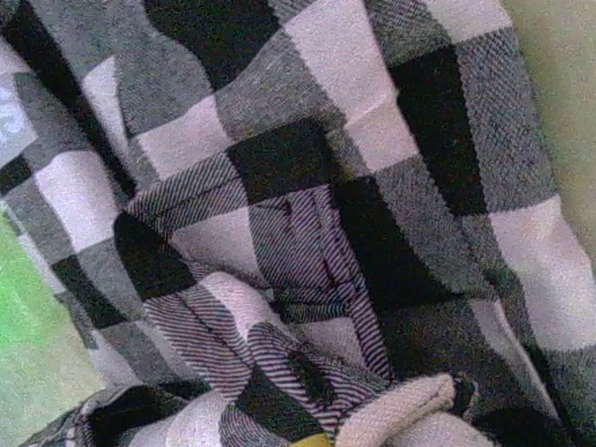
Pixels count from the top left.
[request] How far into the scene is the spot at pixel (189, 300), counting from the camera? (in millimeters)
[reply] I'd estimate 136 mm.
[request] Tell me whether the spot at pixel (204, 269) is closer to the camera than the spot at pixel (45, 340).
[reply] Yes
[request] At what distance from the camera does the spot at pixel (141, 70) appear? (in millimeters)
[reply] I'd estimate 163 mm.
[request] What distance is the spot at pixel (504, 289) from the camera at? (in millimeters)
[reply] Approximately 116 mm.
